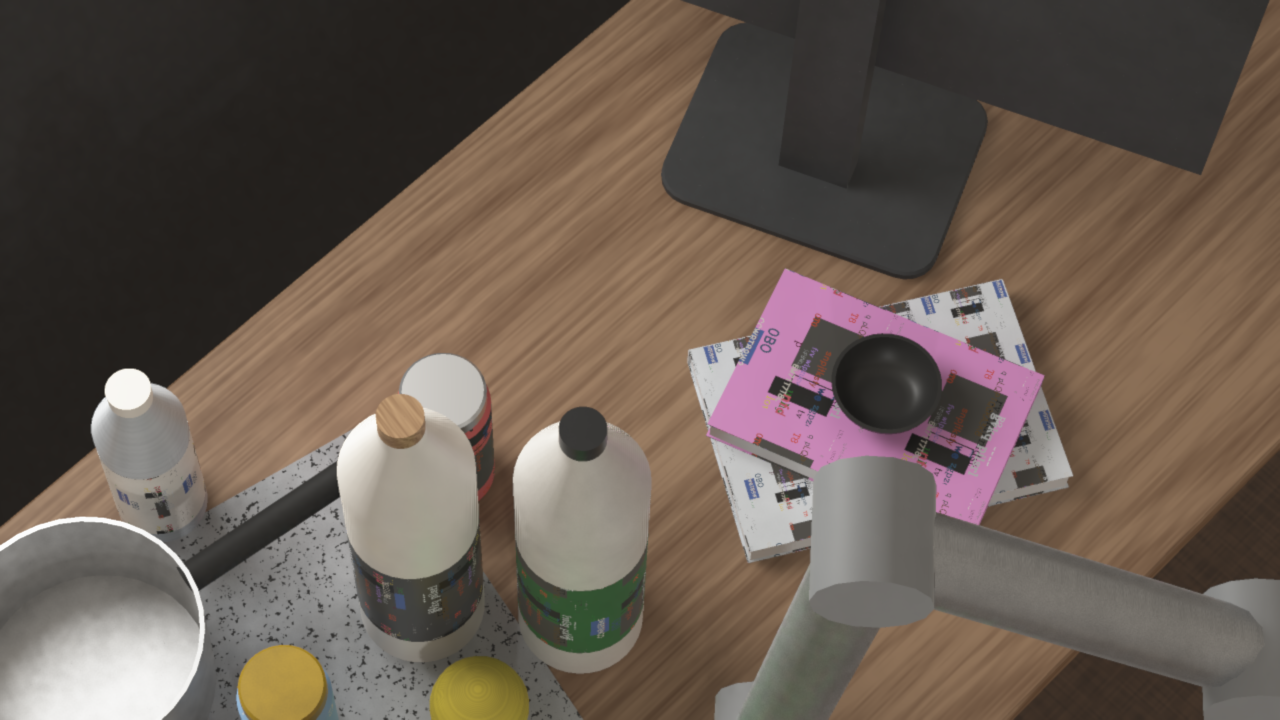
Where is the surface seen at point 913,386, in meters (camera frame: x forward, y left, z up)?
(2.080, -0.196, -0.019)

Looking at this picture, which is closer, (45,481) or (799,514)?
(799,514)

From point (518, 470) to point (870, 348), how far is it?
0.35 meters

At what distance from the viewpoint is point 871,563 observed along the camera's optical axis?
4.823ft

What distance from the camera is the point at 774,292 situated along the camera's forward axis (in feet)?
6.95

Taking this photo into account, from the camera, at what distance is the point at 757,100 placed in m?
2.23

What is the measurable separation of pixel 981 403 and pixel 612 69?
0.41 meters

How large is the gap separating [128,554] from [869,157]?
63.6cm

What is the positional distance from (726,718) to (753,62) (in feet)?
2.06

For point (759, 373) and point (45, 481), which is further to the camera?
point (45, 481)

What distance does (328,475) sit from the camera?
6.436 feet

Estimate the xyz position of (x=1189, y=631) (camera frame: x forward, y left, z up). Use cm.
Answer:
(158.9, -30.2, -14.9)

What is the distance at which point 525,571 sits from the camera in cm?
190.9

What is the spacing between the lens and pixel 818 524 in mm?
1500

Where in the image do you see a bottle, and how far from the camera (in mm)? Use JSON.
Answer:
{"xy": [581, 541], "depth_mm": 1816}

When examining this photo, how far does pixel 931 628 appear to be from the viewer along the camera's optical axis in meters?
2.05

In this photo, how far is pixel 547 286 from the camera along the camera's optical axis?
85.12 inches

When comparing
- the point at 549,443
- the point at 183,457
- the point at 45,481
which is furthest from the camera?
the point at 45,481
